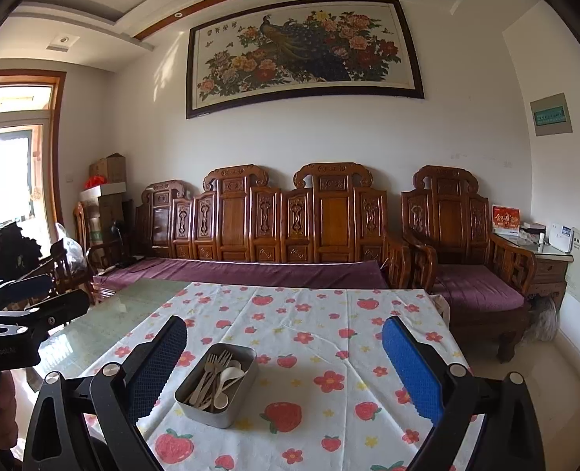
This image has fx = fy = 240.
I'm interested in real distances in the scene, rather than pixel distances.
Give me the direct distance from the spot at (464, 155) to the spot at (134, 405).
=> approximately 1.93 metres
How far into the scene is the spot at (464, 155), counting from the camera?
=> approximately 1.33 metres
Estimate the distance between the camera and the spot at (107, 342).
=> approximately 0.56 metres
